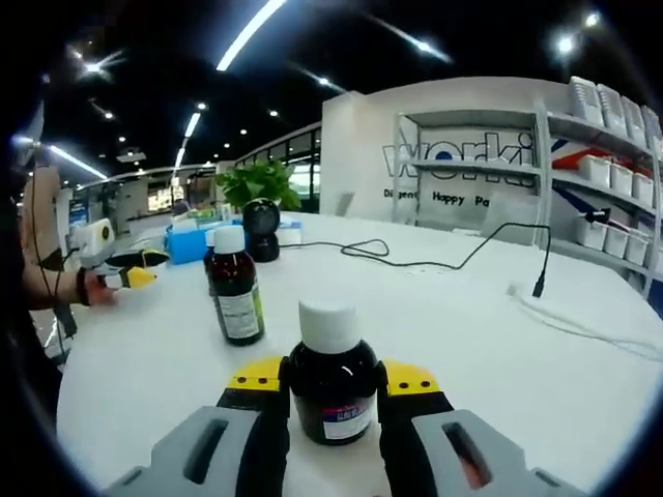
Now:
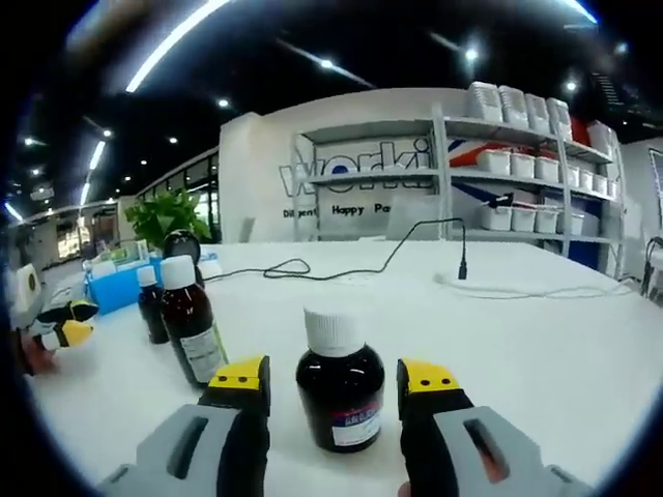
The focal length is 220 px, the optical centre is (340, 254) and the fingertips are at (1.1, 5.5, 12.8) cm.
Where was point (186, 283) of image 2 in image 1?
[235, 249]
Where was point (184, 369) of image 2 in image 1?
[220, 323]
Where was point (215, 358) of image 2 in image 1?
[248, 320]
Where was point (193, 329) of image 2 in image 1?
[233, 290]
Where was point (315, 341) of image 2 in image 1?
[307, 334]
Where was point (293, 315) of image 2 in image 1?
[351, 295]
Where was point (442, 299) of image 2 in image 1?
[505, 315]
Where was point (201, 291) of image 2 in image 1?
[249, 259]
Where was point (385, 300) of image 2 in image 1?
[448, 301]
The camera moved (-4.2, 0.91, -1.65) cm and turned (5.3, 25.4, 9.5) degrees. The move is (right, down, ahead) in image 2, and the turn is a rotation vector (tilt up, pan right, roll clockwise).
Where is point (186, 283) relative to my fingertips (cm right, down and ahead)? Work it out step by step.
Same point in image 1: (235, 249)
Lens distortion: too large to triangulate
Depth by eye ≈ 13.8 cm
Right of the camera ≈ -11.8 cm
Down from the camera ≈ 2.2 cm
From the fingertips = (right, down, depth) − fingertips = (-11.8, 2.2, 13.8) − (1.1, 5.5, 12.8) = (-12.9, -3.3, 1.0) cm
Between the fingers? no
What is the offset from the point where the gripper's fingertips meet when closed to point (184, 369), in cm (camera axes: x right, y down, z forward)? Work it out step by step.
Same point in image 1: (220, 323)
Lens distortion: too large to triangulate
Depth by eye ≈ 13.3 cm
Right of the camera ≈ -13.3 cm
Down from the camera ≈ 9.8 cm
From the fingertips = (right, down, depth) − fingertips = (-13.3, 9.8, 13.3) − (1.1, 5.5, 12.8) = (-14.4, 4.3, 0.5) cm
Between the fingers? no
